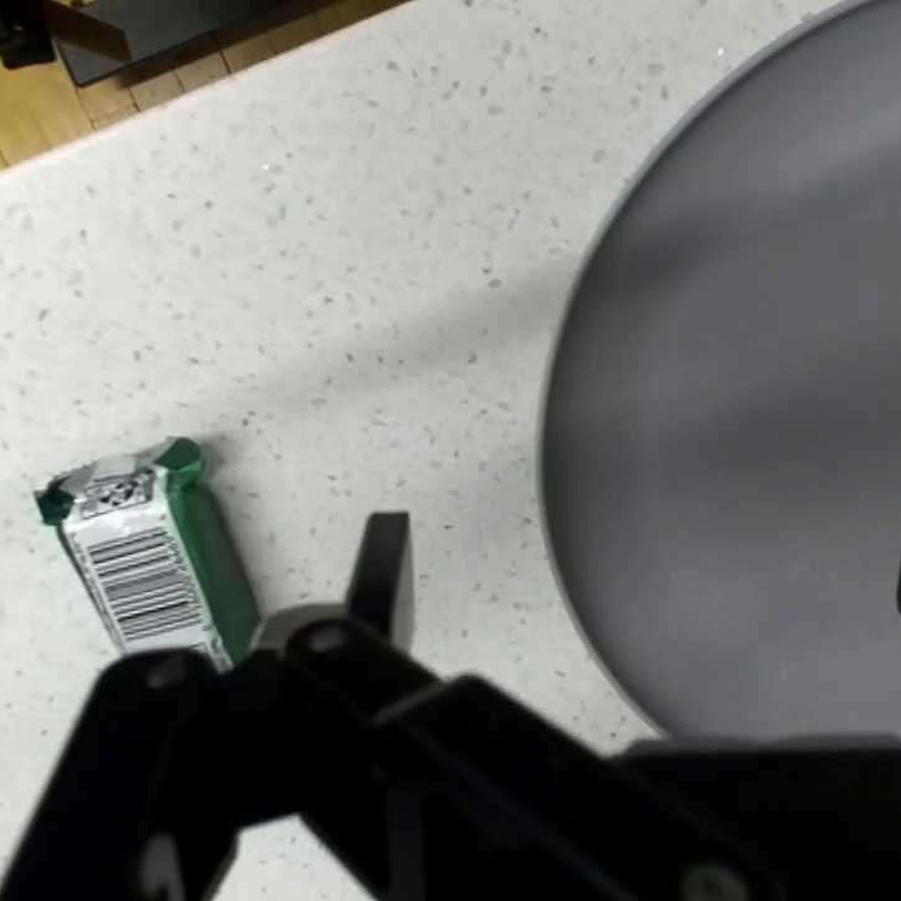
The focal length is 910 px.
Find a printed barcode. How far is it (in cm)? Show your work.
Pixel: (142, 577)
Edges: (103, 600), (187, 571)
Apparent size = √((187 - 103)² + (600 - 571)²) = 89 px
Physical size ≈ 2.7 cm
Depth = focal length · physical size / apparent size = 910 · 2.7 / 89 = 27.6 cm
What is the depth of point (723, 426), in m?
0.280
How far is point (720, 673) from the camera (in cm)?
30.1
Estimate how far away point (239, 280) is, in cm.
26.7
